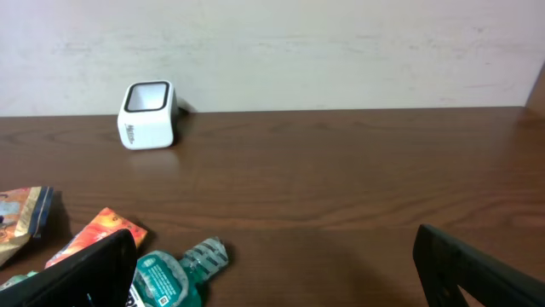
Of the snack bag located at (25, 203) and the orange snack pack located at (106, 223), the object with the larger distance to the gripper's fingertips is the snack bag.
To place the teal mouthwash bottle located at (167, 277) at the snack bag located at (25, 203), the robot would have to move it horizontally to the left in the image.
The vertical direction in the picture that takes the teal mouthwash bottle located at (167, 277) to the orange snack pack located at (106, 223) is up.
